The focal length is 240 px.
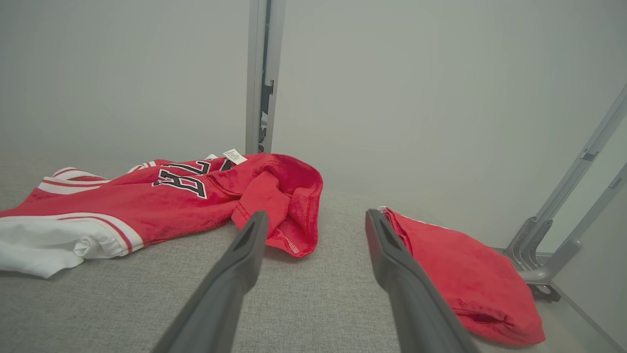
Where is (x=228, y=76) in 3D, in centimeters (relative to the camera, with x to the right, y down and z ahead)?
(-20.5, -29.2, 58.6)

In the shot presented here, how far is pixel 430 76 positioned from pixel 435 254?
1.777 feet

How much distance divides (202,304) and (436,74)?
72.9 centimetres

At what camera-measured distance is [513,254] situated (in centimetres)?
91.7

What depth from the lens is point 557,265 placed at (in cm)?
71.5

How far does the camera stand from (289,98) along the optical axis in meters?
0.63

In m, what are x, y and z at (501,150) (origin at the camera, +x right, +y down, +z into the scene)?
(0.571, -0.138, 0.716)

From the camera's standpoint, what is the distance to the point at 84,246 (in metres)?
0.20

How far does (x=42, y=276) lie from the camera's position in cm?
18.1

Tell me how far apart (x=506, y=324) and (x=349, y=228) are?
0.618 ft

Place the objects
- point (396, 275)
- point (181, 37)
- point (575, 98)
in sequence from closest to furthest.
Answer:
point (396, 275), point (181, 37), point (575, 98)

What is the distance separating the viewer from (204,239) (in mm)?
258

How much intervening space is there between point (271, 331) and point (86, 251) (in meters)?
0.17

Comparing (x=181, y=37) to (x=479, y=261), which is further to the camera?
(x=181, y=37)

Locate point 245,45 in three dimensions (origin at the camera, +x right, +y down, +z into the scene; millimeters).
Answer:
(-156, -350, 558)

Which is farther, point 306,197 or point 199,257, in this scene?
point 306,197

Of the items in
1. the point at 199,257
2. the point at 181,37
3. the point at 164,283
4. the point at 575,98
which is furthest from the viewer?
the point at 575,98

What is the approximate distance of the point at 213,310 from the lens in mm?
62

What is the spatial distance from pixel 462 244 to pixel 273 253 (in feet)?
0.78

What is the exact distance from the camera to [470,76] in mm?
613

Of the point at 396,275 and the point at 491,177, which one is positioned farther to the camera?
the point at 491,177

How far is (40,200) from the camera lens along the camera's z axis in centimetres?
24.1

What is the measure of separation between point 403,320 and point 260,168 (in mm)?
280
